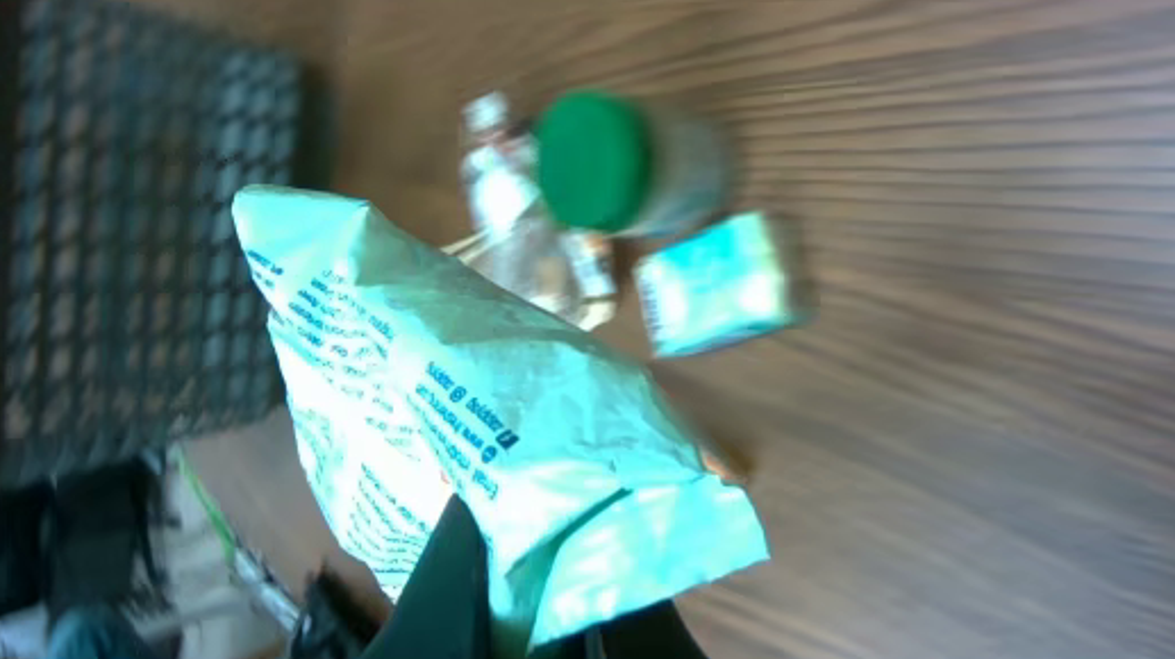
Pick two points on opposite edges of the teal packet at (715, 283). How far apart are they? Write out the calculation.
Actual size ≈ 5.4 cm
Opposite edges: (701, 232), (732, 342)
Size in pixels = √((732 − 701)² + (342 − 232)²) = 114 px
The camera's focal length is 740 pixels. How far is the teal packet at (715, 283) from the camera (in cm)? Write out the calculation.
Distance = focal length × actual size / size in pixels = 740 × 5.4 / 114 = 35.1 cm
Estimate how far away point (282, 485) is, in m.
0.754
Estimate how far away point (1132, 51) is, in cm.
25.8
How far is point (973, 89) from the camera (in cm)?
29.6
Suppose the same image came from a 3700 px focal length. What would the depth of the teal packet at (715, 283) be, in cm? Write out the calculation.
Distance = focal length × actual size / size in pixels = 3700 × 5.4 / 114 = 175.3 cm
